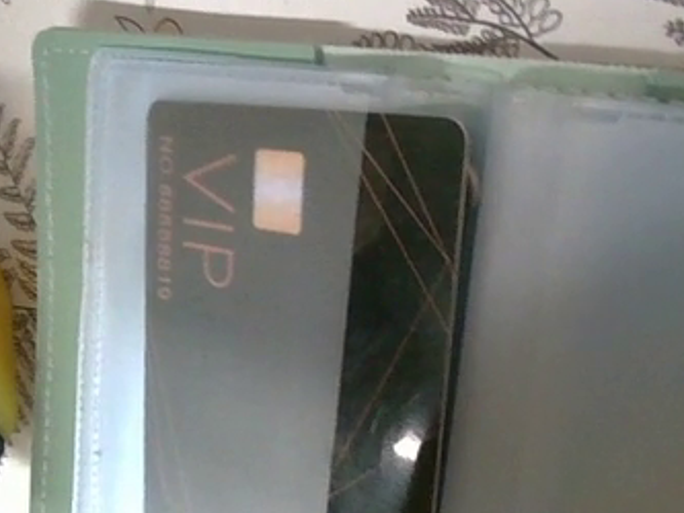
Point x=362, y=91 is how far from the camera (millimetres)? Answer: 106 mm or so.
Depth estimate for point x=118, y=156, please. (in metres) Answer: Its depth is about 0.138 m.
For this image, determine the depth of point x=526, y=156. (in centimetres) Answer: 9.3 cm, roughly.
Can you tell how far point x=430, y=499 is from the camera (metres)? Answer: The depth is 0.103 m.
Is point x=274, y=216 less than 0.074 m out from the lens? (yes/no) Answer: no
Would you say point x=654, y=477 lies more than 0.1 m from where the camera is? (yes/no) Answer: no
